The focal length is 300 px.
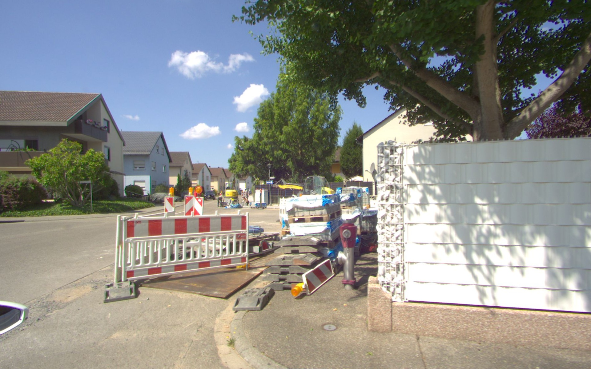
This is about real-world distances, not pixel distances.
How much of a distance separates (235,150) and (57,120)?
54.1 ft

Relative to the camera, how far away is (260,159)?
123 feet

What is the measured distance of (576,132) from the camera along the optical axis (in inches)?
442

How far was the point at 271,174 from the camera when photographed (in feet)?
123

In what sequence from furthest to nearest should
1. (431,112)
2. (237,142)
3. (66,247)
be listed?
(237,142) > (66,247) > (431,112)

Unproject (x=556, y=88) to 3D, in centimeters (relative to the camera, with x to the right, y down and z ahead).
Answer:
(329, -123, 380)

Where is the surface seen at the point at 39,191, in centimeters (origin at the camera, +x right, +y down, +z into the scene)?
(-1766, 11, 2082)

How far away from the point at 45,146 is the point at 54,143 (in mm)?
756

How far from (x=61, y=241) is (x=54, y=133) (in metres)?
23.0

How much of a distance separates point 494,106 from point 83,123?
3060cm

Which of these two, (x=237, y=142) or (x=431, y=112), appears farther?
(x=237, y=142)

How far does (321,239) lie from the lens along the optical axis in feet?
18.1

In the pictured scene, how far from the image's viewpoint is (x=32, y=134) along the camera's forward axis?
82.7 feet

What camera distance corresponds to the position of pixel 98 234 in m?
9.63

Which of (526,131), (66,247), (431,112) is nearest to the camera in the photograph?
(526,131)

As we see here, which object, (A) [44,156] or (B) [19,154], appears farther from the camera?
(B) [19,154]

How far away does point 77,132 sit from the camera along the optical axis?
25.7 meters

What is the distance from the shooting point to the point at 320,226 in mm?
5504

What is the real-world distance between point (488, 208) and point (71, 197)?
25729 millimetres

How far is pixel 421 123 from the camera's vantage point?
6861mm

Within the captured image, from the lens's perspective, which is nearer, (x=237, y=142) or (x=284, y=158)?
(x=284, y=158)

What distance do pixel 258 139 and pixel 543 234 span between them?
3024 centimetres

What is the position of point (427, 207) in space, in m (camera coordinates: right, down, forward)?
(1.39, 0.17, 3.21)
